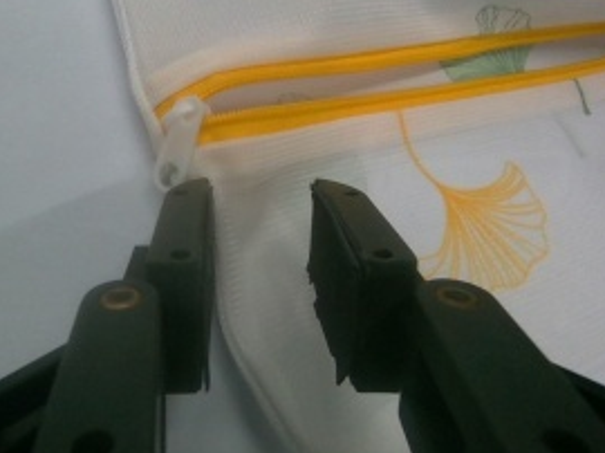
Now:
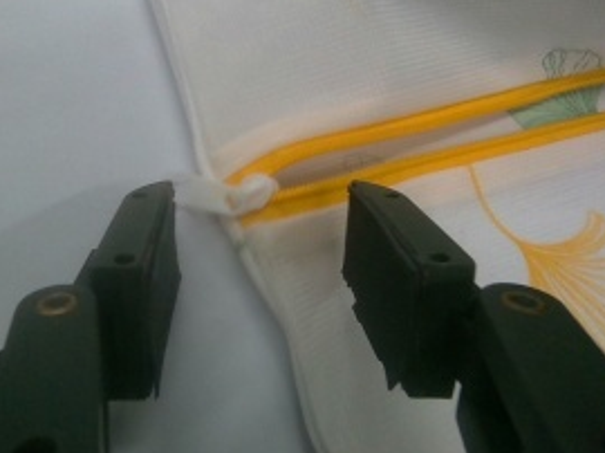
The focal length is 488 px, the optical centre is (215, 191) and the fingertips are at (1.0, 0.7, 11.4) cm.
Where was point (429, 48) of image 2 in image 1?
out of view
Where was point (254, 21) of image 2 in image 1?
out of view
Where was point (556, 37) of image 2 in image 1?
out of view
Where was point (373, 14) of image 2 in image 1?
out of view
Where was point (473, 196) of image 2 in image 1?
[400, 140]
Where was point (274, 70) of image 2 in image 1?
[214, 4]
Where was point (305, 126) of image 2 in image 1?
[241, 60]
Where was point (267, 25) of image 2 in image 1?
out of view
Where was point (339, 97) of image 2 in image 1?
[276, 35]
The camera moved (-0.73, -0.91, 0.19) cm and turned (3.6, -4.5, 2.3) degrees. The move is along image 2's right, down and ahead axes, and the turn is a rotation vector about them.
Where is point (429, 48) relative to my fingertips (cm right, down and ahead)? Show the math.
Match in image 1: out of view, so can't triangulate
Estimated depth: about 14.3 cm
Right of the camera = (x - centre x) * depth / focal length = (429 - 215) * 14.3 / 488 = 6.3 cm
Down from the camera = (y - centre y) * depth / focal length = (48 - 191) * 14.3 / 488 = -4.2 cm
From the fingertips = (right, down, depth) - fingertips = (6.3, -4.2, 14.3) - (1.0, 0.7, 11.4) = (5.3, -4.9, 2.9) cm
Between the fingers? no
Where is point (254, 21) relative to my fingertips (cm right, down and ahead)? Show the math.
Match in image 1: out of view, so can't triangulate
Estimated depth: about 13.4 cm
Right of the camera = (x - centre x) * depth / focal length = (254 - 215) * 13.4 / 488 = 1.1 cm
Down from the camera = (y - centre y) * depth / focal length = (21 - 191) * 13.4 / 488 = -4.7 cm
From the fingertips = (right, down, depth) - fingertips = (1.1, -4.7, 13.4) - (1.0, 0.7, 11.4) = (0.1, -5.4, 2.0) cm
Between the fingers? no
